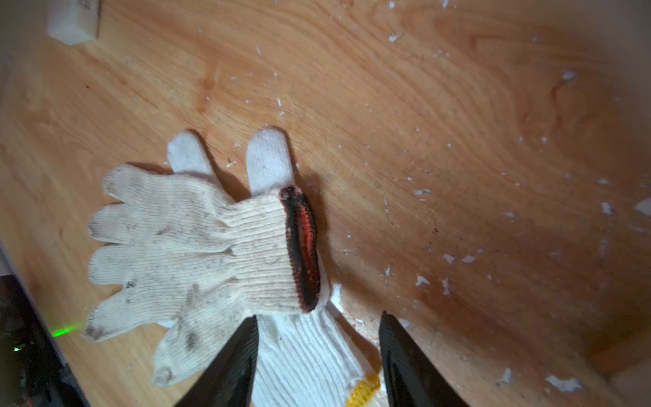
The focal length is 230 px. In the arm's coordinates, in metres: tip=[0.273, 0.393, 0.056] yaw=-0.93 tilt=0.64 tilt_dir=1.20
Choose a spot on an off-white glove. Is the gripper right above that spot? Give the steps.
Off-white glove: pixel (209, 260)
Spot straight below the gripper: (343, 299)
Offset right in the image ≈ -0.089 m
Offset up in the image ≈ 0.015 m
Image right, in the arm's axes = (cos(yaw), sin(yaw)) = (cos(-0.93), sin(-0.93)) = (0.598, -0.802)
Image up, in the arm's axes = (-sin(yaw), cos(yaw)) = (0.802, 0.598)
Move = offset right · image right + offset up · image up = -0.089 · (0.598, -0.802) + 0.015 · (0.802, 0.598) = (-0.041, 0.080) m
New position = tip + move = (0.273, 0.393) + (-0.041, 0.080) = (0.232, 0.473) m
Length of the move = √((-0.041)² + 0.080²) = 0.090 m
Lined up (within 0.02 m)? 0.090 ≥ 0.02, so no
